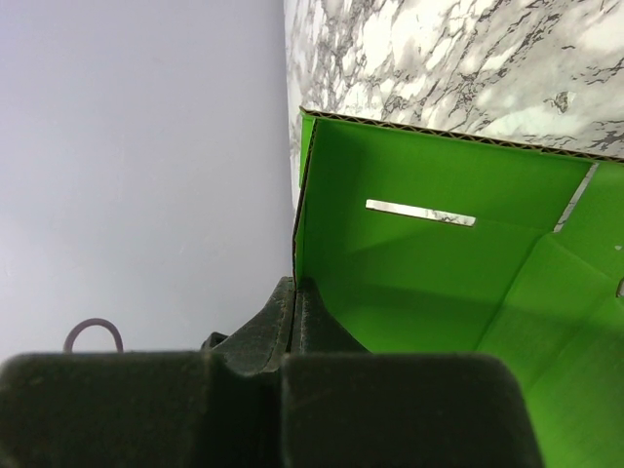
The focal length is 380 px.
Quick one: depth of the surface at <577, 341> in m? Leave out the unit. 0.113
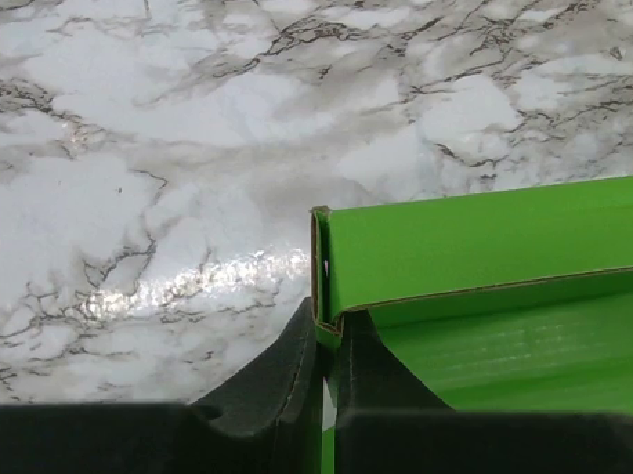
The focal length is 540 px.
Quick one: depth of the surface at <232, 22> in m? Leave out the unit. 0.245
